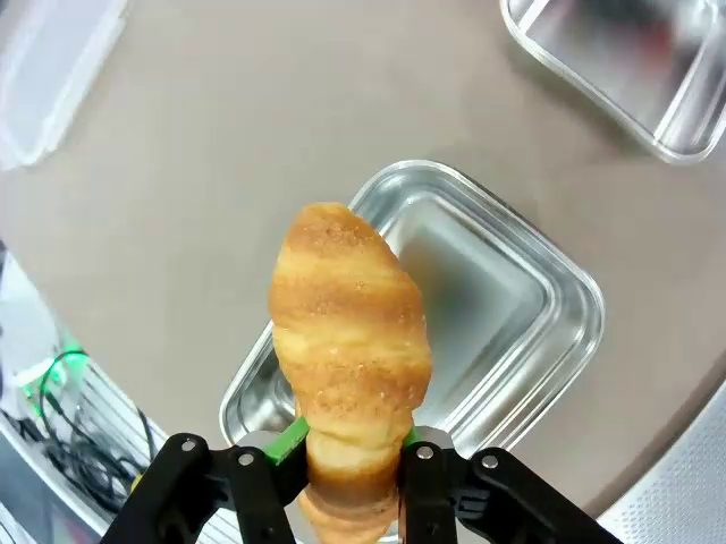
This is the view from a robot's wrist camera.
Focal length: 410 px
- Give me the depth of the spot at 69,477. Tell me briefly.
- I'd say 49.4 centimetres.
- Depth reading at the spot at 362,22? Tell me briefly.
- Roughly 20.9 centimetres.
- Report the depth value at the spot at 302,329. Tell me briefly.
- 10.7 centimetres.
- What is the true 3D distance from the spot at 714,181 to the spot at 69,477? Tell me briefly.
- Just about 86.0 centimetres.
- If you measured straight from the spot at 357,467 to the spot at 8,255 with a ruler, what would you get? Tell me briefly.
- Just about 67.6 centimetres.
